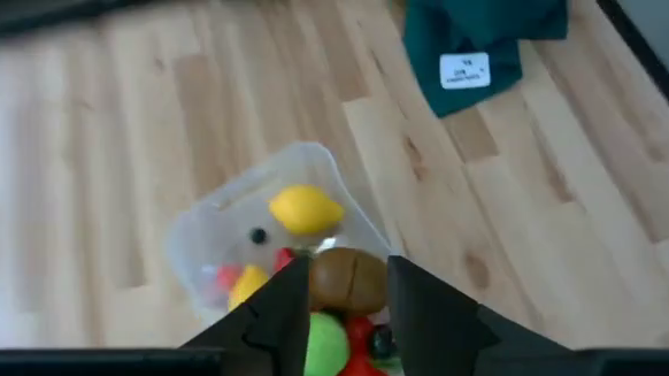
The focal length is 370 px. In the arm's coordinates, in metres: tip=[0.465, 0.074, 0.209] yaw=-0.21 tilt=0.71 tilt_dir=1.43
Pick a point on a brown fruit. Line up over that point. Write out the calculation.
Brown fruit: at (347, 276)
Where the gripper would land: (349, 322)
Gap right in the picture: about -0.001 m
Gap up in the picture: about 0.033 m
Picture right, in the arm's axes = (cos(yaw), sin(yaw)) = (cos(-0.21), sin(-0.21)) = (0.978, -0.208)
Picture up, in the arm's axes = (-sin(yaw), cos(yaw)) = (0.208, 0.978)
Move = gap right * picture right + gap up * picture up = -0.001 * (0.978, -0.208) + 0.033 * (0.208, 0.978) = (0.006, 0.032) m
Target = tip + move = (0.465, 0.074) + (0.006, 0.032) = (0.471, 0.106) m
Distance to move = sqrt(0.006^2 + 0.032^2) = 0.033 m
Lined up before the move (within 0.02 m)? 0.033 >= 0.02, so no
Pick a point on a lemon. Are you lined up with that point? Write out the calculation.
Lemon: at (309, 213)
Where the gripper would land: (349, 322)
Gap right in the picture: about -0.031 m
Gap up in the picture: about 0.086 m
Picture right, in the arm's axes = (cos(yaw), sin(yaw)) = (cos(-0.21), sin(-0.21)) = (0.978, -0.208)
Picture up, in the arm's axes = (-sin(yaw), cos(yaw)) = (0.208, 0.978)
Move = gap right * picture right + gap up * picture up = -0.031 * (0.978, -0.208) + 0.086 * (0.208, 0.978) = (-0.012, 0.091) m
Target = tip + move = (0.465, 0.074) + (-0.012, 0.091) = (0.453, 0.165) m
Distance to move = sqrt((-0.012)^2 + 0.091^2) = 0.092 m
Lined up (within 0.02 m)? 0.092 >= 0.02, so no
